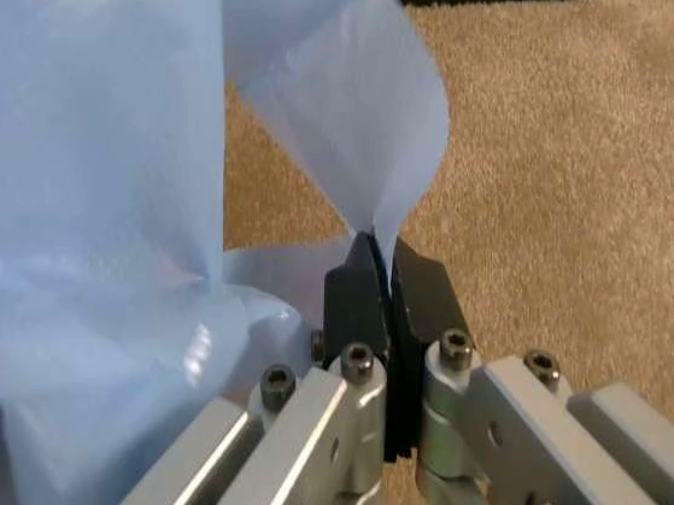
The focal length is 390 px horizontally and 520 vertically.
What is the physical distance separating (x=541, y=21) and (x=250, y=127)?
0.350 m

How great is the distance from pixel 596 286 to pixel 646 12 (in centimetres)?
30.1

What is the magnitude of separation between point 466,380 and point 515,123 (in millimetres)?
377

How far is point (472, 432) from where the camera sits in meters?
0.084

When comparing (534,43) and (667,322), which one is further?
(534,43)

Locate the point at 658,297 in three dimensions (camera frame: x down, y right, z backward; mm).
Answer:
(29, 284, -342)

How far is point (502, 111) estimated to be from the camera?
1.345 feet

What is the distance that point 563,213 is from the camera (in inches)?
14.57

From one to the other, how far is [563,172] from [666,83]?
0.166 meters

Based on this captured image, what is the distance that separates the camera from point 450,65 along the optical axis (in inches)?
16.76

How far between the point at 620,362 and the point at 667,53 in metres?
0.304

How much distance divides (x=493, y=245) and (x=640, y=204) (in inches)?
6.06

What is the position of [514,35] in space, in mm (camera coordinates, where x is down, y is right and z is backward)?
(-186, 203, -443)

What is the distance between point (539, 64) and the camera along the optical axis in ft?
1.416

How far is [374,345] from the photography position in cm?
9.3

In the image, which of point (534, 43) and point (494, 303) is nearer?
point (494, 303)

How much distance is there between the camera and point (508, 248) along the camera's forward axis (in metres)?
0.358

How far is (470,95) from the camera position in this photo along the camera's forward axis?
0.415 metres

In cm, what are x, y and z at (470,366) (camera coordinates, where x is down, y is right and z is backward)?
(1.9, 3.1, -8.9)

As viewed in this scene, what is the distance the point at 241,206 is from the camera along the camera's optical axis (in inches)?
14.32
